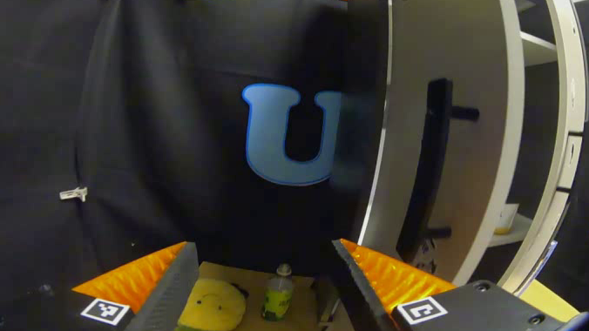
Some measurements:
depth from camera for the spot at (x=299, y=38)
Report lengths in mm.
Estimated at 674 mm.
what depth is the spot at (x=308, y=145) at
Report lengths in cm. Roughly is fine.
73 cm or so.
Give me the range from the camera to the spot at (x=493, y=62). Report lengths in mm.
The camera is 140 mm from the spot at (x=493, y=62).
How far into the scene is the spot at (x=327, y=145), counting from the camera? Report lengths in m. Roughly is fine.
0.73 m from the camera.
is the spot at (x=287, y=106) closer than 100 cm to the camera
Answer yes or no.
Yes.
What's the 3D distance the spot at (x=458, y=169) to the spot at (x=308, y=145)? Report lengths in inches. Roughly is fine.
Just about 22 in.
